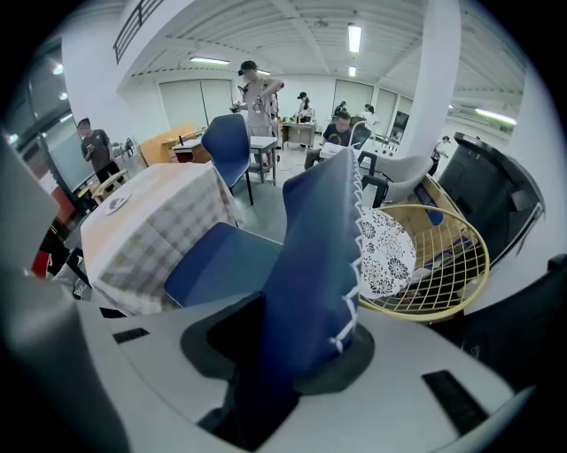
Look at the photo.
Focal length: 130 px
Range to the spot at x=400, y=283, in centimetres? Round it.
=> It's roughly 34 centimetres from the lens.
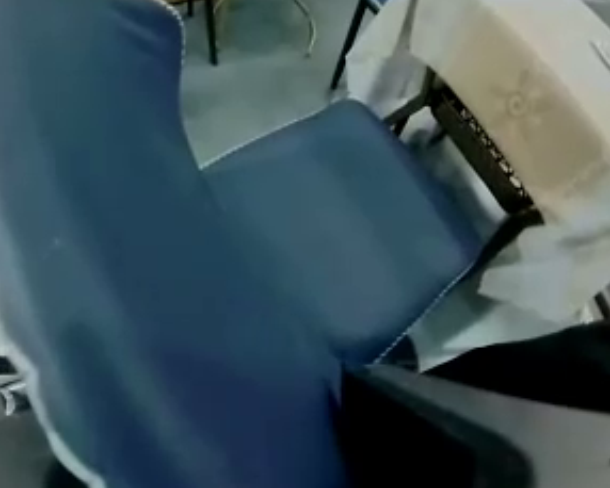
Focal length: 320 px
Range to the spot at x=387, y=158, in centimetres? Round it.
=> It's roughly 54 centimetres from the lens.
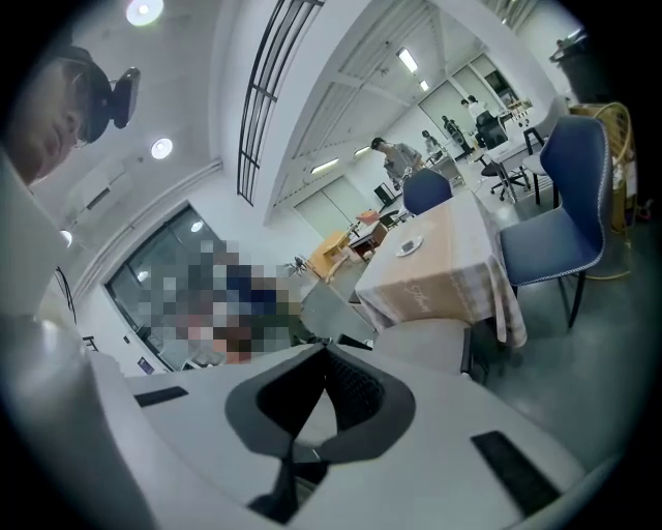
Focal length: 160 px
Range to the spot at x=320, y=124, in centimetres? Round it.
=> It's roughly 237 centimetres from the lens.
